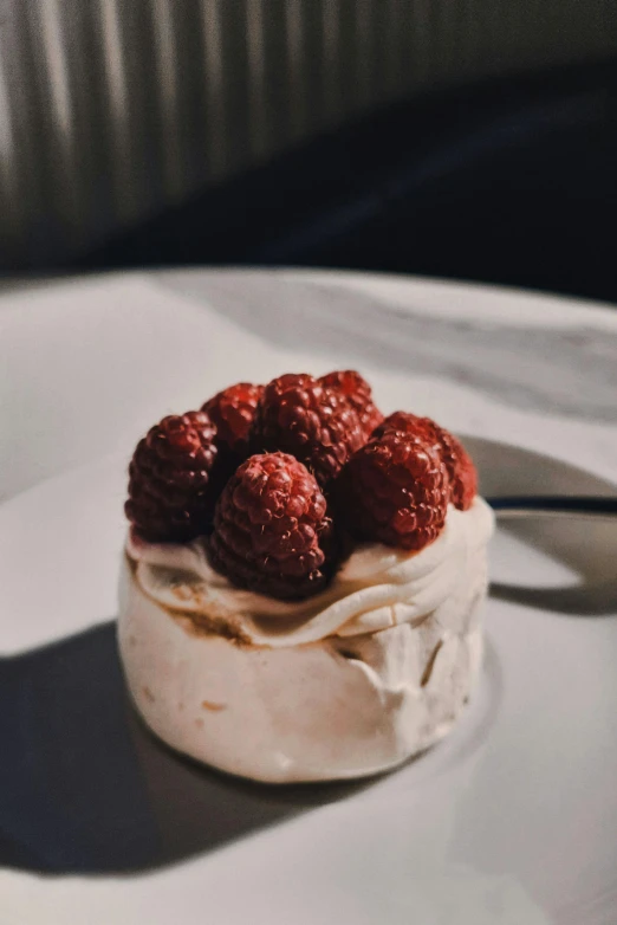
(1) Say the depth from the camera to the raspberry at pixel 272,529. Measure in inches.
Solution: 10.3 inches.
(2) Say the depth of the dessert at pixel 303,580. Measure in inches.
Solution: 10.6 inches.
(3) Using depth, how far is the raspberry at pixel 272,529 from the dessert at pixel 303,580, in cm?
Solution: 1.2 centimetres.
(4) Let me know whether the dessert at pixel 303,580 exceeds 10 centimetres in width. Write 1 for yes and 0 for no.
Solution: 0
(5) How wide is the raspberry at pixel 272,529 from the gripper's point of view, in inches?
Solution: 0.8 inches.
